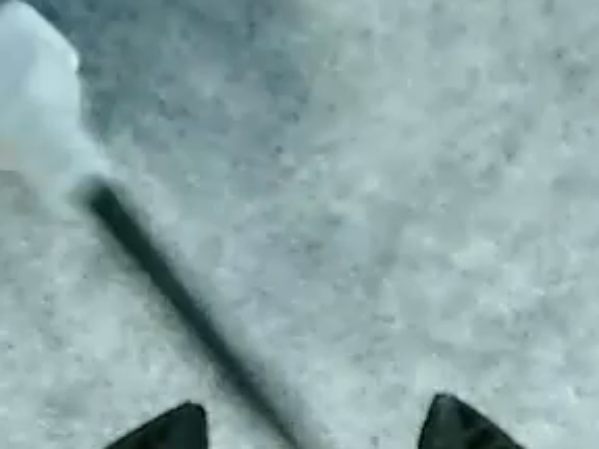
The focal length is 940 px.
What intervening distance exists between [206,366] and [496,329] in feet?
0.179

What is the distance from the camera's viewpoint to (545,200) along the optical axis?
0.562ft

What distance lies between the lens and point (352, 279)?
170mm

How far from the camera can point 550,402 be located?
0.595 ft

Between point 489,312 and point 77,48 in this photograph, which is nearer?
point 77,48

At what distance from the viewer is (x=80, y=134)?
157 mm

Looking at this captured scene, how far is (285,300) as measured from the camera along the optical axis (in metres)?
0.169

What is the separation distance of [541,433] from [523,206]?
0.151 ft

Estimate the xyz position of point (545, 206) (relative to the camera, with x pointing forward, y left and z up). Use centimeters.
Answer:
(17.1, -4.5, 0.3)

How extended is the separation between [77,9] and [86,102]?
0.049 ft

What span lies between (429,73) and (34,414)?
0.304ft

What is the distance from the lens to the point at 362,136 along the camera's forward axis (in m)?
0.164

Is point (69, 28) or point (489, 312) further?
point (489, 312)

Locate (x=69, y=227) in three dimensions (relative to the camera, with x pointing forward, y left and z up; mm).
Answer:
(161, 39, -1)

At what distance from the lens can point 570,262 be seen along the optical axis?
0.175m

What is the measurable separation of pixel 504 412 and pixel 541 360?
0.041ft

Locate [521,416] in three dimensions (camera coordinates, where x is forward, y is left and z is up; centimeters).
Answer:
(18.1, -4.3, -3.7)

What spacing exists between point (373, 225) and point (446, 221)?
0.044ft

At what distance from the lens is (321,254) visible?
0.551 feet

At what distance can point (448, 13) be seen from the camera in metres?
0.161
